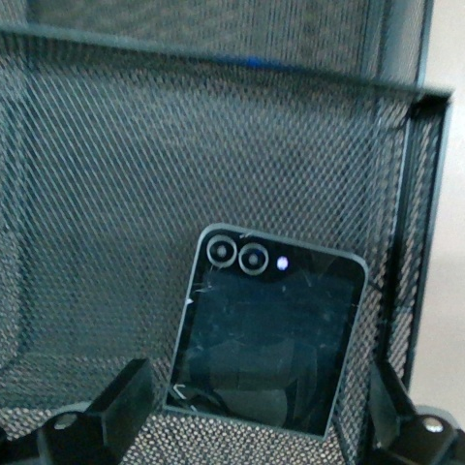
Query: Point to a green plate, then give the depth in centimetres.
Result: not in view
Query: Locate the black phone and estimate the distance from the camera (centimetres).
Result: [265, 340], 15.7 centimeters
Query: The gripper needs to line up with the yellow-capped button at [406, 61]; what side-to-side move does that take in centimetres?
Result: not in this picture
